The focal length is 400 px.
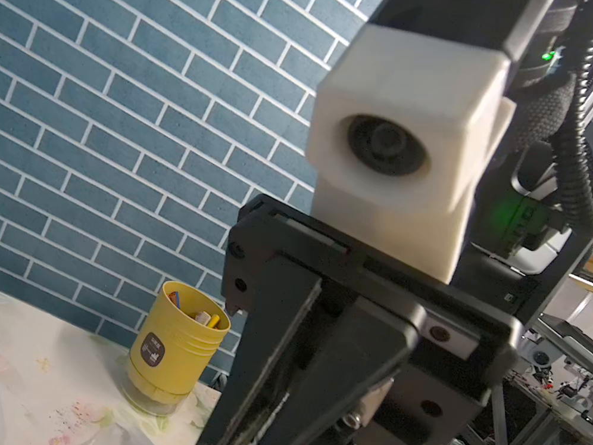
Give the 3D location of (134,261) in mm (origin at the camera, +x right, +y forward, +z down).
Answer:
(-279, 641, 64)

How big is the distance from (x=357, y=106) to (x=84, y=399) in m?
0.537

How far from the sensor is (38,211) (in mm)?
567

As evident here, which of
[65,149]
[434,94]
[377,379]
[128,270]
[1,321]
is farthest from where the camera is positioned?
[128,270]

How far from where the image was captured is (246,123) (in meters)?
0.639

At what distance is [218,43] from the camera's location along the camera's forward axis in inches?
23.29

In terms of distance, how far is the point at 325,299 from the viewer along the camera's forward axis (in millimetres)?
144

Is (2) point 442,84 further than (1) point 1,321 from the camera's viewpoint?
No

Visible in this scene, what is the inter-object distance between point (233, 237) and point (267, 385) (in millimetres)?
52

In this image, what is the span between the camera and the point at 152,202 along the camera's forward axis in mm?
625

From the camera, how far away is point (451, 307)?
147mm

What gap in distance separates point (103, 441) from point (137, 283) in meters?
0.269

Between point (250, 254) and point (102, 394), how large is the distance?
1.567 feet

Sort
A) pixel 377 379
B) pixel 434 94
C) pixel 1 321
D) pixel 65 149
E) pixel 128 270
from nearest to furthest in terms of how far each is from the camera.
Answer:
pixel 434 94
pixel 377 379
pixel 1 321
pixel 65 149
pixel 128 270

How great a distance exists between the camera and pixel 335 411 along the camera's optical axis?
0.395ft

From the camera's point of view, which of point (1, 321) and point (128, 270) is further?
point (128, 270)

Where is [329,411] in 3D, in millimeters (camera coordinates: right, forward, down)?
(8, 120, 51)

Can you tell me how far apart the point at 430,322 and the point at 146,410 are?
0.506 meters

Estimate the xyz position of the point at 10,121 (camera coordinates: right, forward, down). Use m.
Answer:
(-0.431, 0.521, -0.144)

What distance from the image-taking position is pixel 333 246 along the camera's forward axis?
5.85 inches

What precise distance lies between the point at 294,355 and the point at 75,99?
0.564 meters

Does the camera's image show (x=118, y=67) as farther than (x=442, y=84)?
Yes

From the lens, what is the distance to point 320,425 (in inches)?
4.70
